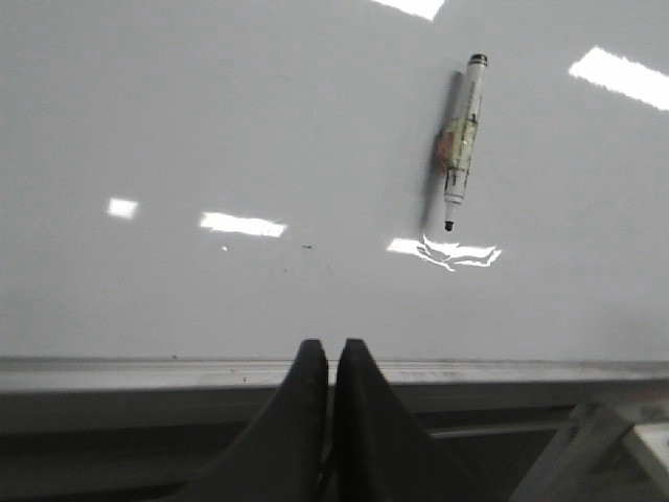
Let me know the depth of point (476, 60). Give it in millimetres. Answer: 393 mm
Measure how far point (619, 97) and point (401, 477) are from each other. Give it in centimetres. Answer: 50.7 cm
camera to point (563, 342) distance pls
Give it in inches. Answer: 17.9 in
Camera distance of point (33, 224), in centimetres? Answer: 27.4 cm
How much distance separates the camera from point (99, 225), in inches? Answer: 11.3 in
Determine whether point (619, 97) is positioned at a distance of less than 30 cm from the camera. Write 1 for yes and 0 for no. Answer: 0
